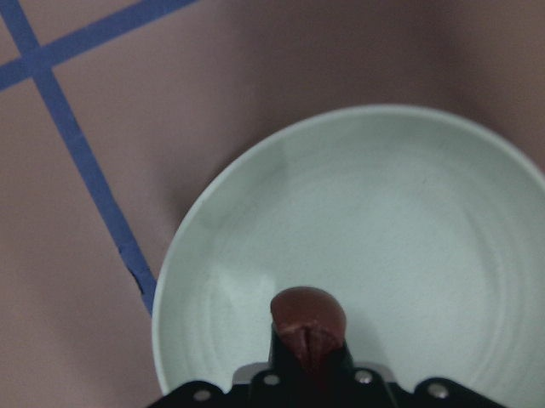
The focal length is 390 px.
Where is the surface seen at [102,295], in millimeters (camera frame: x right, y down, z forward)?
(-87, 46, 196)

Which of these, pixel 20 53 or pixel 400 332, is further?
pixel 400 332

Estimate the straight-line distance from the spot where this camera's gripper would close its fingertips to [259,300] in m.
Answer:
0.041

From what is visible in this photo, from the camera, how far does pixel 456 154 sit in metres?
0.177

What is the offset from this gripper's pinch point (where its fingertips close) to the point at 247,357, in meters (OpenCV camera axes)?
(-0.026, 0.020, 0.038)

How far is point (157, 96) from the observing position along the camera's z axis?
0.182 m

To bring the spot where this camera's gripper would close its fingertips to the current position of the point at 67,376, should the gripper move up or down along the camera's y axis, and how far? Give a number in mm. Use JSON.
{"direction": "down", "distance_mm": 31}

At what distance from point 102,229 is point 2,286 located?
2.32 inches

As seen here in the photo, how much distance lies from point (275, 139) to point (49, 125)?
108 millimetres

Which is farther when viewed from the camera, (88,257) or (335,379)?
(88,257)

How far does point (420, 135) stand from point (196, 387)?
134mm

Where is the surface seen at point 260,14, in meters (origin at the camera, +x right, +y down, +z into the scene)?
(-0.007, -0.086, 0.178)

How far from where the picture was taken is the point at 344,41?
0.182m

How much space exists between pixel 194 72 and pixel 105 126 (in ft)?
0.159

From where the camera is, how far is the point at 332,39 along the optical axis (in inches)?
7.15

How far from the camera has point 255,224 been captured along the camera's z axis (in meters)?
0.188

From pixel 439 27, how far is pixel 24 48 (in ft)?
0.623

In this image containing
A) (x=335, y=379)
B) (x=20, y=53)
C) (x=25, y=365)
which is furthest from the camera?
(x=25, y=365)

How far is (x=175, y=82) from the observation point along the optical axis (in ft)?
0.595

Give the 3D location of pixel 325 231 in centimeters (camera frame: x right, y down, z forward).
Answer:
(2.4, 1.4, 19.2)

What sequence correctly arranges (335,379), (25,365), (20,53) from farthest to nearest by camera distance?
(25,365) → (20,53) → (335,379)

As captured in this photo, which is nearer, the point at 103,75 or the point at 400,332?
the point at 103,75

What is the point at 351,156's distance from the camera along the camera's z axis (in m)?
0.182

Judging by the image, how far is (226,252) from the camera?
18.8 centimetres

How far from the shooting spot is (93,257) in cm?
19.3

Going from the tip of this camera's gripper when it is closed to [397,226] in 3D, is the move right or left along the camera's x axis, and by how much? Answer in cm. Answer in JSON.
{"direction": "right", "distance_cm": 4.7}

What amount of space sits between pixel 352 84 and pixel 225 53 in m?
0.061
